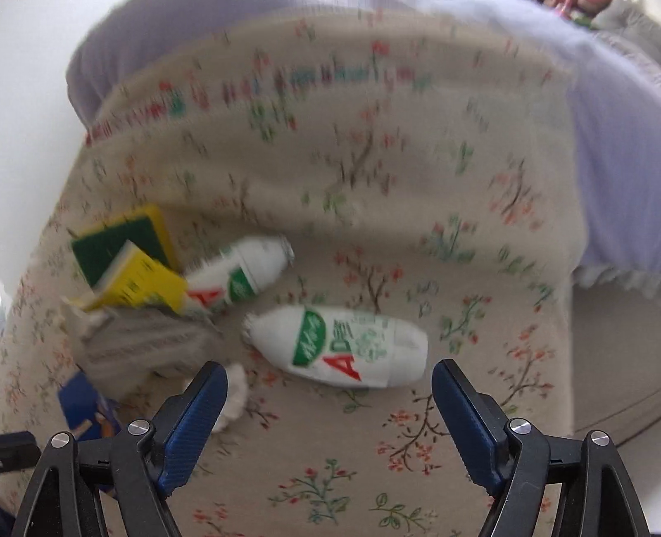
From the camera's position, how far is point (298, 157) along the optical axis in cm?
17.2

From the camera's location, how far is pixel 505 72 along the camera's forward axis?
0.14 meters

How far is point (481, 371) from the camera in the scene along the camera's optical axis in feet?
0.53

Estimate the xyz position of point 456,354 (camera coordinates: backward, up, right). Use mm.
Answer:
(-171, -56, 85)

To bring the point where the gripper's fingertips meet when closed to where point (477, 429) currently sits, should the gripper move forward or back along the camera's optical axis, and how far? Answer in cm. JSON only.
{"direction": "back", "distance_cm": 6.4}

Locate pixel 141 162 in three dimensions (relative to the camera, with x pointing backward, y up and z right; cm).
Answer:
(-20.2, 10.1, -17.8)

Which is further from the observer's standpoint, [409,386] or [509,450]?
[409,386]

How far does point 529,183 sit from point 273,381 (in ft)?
0.75

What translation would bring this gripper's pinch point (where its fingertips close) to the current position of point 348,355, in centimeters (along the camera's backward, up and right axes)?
(-1.9, -0.9, 0.8)

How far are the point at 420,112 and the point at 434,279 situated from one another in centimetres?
11.8

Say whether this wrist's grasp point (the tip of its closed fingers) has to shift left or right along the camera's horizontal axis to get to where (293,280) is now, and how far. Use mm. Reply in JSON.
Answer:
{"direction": "left", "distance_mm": 29}

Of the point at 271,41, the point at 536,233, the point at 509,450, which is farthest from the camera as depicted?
the point at 536,233

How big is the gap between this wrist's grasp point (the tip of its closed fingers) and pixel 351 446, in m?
0.07

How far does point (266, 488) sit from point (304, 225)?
18.2 centimetres

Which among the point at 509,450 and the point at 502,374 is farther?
the point at 502,374

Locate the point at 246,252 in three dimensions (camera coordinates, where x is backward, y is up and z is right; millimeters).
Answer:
(-180, 13, -57)

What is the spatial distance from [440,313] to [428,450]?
0.10 metres

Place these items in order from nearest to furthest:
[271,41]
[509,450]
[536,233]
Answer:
[509,450] < [271,41] < [536,233]

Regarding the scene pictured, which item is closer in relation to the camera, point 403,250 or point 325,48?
point 325,48

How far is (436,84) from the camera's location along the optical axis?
0.480 ft

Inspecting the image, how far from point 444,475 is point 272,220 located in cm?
21.2

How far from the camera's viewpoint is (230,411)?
0.502 ft

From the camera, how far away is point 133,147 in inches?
7.63

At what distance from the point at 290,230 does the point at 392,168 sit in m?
0.08

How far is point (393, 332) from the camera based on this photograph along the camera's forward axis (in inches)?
6.08

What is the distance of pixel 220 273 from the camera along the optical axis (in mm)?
172

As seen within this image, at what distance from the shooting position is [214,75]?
144 millimetres
